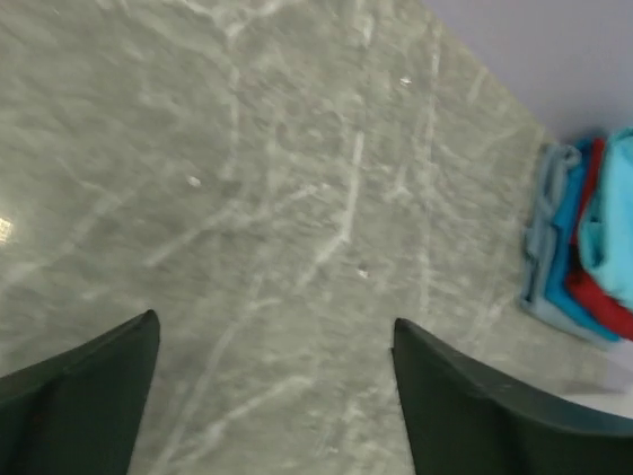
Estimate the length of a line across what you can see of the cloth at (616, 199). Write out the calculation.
Real size ≈ 20.6 cm
Opposite edges: (616, 132), (616, 298)
Apparent size = 298 − 132 = 166 px
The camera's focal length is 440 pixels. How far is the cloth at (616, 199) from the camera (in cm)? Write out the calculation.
Depth = focal length × real size / apparent size = 440 × 20.6 / 166 = 54.6 cm
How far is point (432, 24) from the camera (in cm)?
45.7
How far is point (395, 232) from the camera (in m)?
0.428
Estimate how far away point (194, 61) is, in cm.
30.5
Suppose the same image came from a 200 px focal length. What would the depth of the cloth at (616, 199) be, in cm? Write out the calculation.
Depth = focal length × real size / apparent size = 200 × 20.6 / 166 = 24.8 cm
